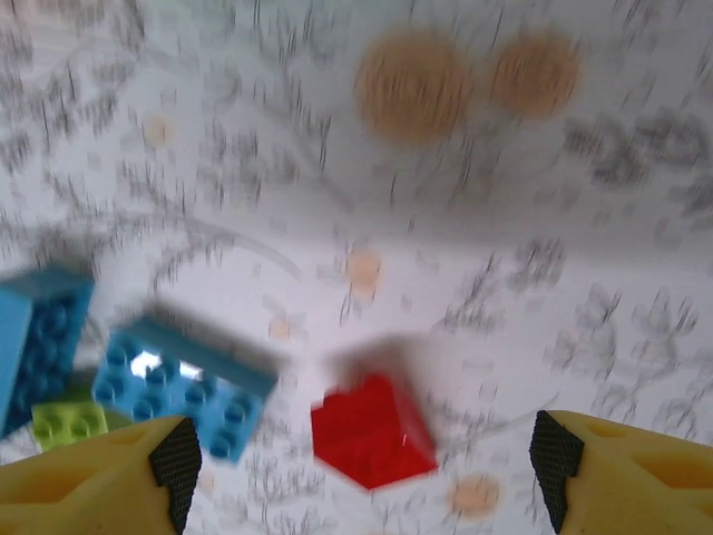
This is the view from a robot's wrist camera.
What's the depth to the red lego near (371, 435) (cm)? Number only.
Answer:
14.7
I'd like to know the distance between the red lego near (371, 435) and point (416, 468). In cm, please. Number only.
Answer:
3.3
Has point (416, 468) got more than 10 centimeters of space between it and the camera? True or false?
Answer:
true
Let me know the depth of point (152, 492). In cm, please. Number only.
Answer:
7.5
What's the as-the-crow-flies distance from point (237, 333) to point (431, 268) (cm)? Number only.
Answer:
8.2
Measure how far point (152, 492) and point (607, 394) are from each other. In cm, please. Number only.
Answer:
15.8
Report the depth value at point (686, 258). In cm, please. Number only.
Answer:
15.2
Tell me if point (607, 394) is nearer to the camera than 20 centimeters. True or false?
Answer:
true
